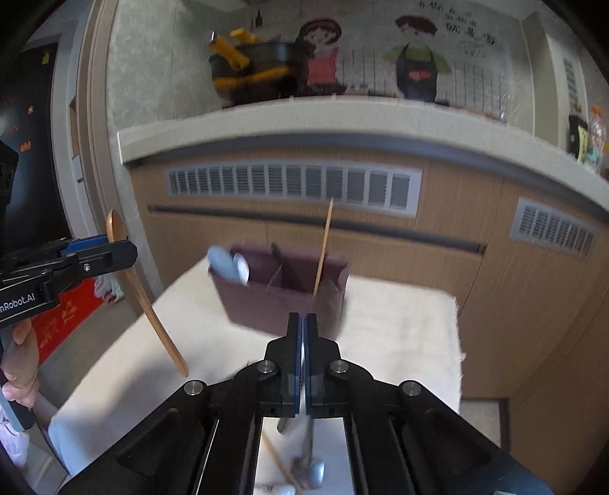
Can you see whether the spot at pixel column 153, row 361 or the spot at pixel column 136, row 395 is farther from the camera? The spot at pixel column 153, row 361.
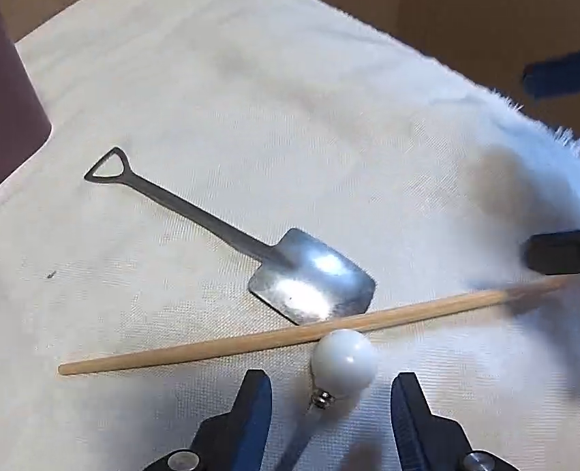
Can you see whether the spot at pixel column 407, row 275 or the spot at pixel column 73, row 186 is farther from the camera? The spot at pixel column 73, row 186.
